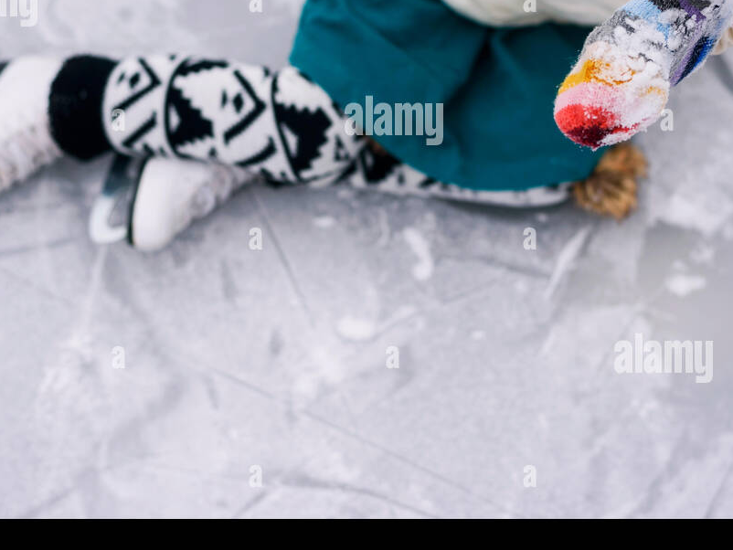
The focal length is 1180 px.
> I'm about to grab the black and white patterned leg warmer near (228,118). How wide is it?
Just about 3.5 inches.
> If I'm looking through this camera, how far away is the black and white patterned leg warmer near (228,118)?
Maybe 41.7 inches.
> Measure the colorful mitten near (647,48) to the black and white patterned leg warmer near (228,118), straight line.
They're about 17.8 inches apart.
